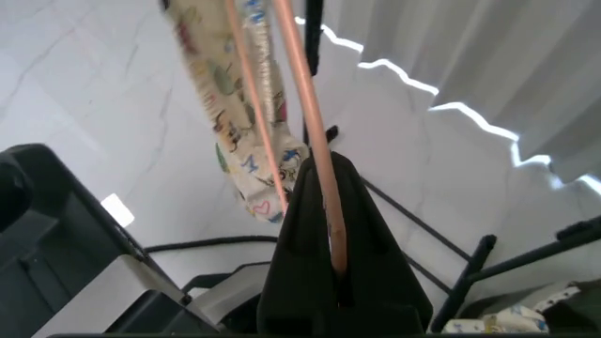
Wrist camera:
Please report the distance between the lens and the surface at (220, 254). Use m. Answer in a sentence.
The camera sees the surface at (220, 254) at a depth of 1.040 m.
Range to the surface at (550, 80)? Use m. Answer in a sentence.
Looking through the camera, the surface at (550, 80) is about 1.041 m away.
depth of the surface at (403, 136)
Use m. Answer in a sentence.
The distance from the camera to the surface at (403, 136) is 1.308 m.
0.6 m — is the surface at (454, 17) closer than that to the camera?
no
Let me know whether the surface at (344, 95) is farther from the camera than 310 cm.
no
